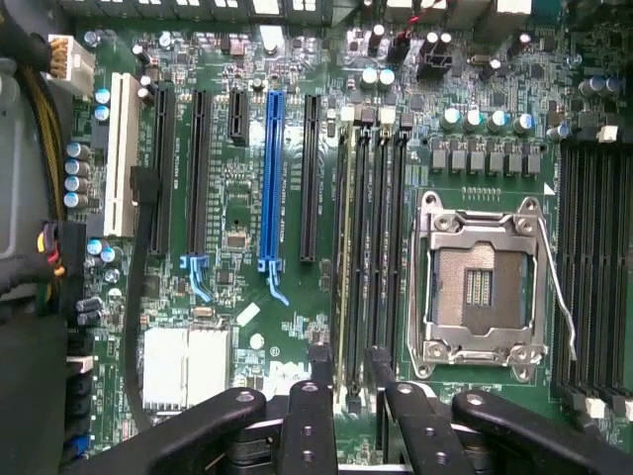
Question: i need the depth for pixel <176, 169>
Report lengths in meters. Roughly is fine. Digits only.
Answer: 0.22

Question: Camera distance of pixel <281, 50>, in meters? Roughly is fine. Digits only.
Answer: 0.22

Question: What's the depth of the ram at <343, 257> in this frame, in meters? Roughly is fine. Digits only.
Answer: 0.22

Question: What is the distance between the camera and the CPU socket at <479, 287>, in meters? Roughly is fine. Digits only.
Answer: 0.22

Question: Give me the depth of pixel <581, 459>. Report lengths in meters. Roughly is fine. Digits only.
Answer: 0.08

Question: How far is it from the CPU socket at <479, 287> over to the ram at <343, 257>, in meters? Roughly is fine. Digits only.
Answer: 0.08

